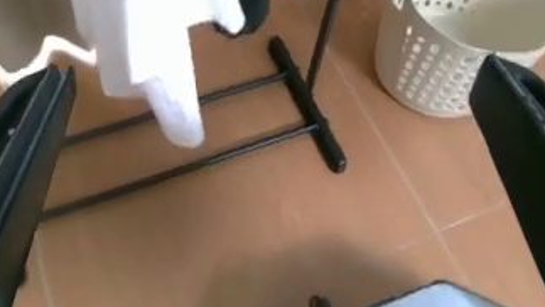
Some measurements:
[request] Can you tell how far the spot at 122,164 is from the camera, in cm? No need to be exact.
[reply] 124 cm or so.
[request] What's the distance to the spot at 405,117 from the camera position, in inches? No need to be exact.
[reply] 55 in or so.
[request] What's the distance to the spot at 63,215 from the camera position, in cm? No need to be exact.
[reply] 116 cm from the camera.
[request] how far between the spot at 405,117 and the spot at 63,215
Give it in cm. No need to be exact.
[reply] Roughly 85 cm.
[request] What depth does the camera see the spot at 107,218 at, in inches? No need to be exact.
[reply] About 46 in from the camera.
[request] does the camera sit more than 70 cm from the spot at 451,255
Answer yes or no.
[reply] Yes
